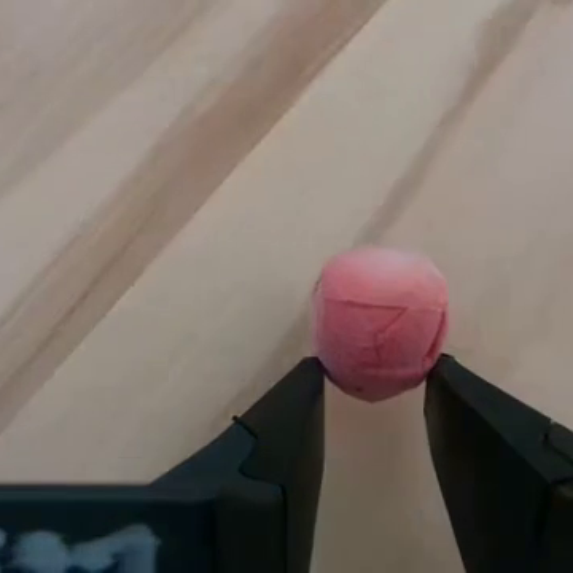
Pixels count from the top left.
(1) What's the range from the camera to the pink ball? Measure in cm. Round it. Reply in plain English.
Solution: From where the picture was taken, the pink ball is about 9 cm away.
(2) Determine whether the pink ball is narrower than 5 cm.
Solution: yep
